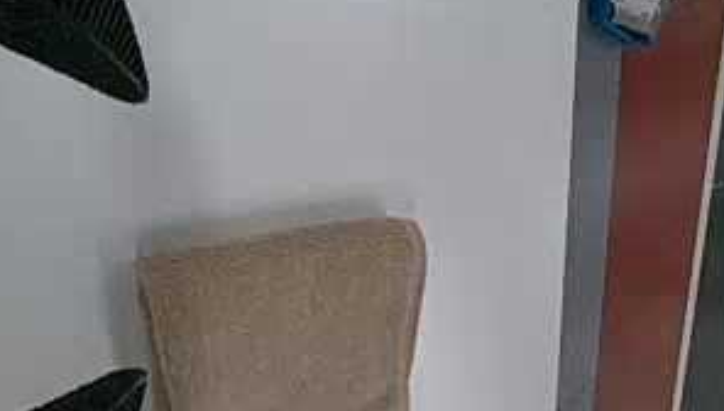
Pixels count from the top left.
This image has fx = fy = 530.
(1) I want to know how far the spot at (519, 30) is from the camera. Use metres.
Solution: 0.411 m
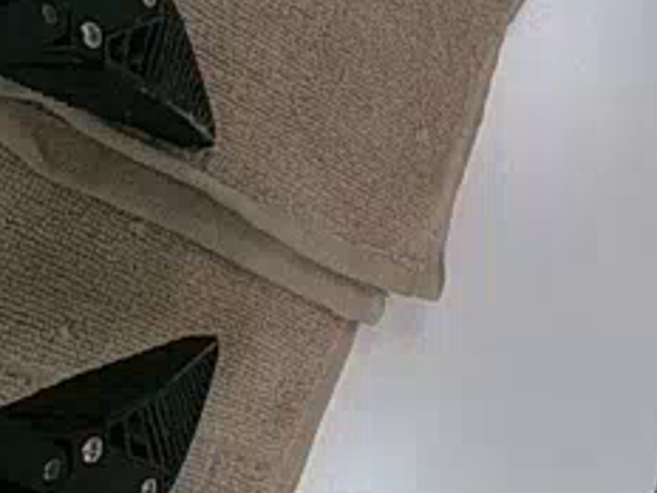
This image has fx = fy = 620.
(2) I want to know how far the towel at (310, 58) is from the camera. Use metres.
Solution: 0.216 m
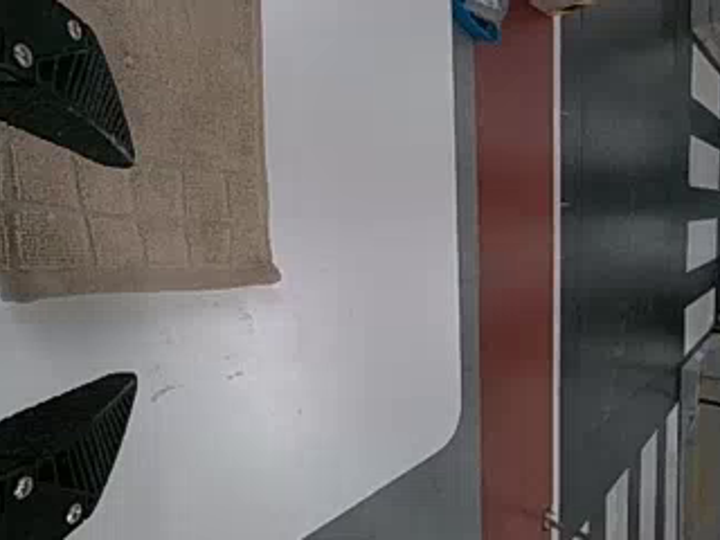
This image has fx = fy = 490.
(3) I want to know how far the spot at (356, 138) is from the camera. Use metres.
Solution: 0.386 m
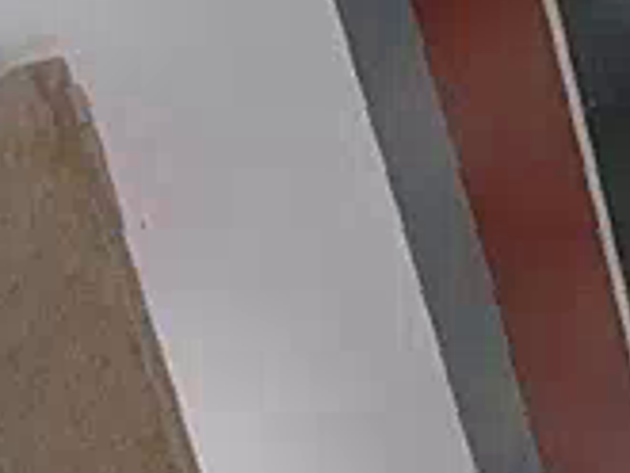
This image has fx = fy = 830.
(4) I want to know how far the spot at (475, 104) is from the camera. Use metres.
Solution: 2.406 m
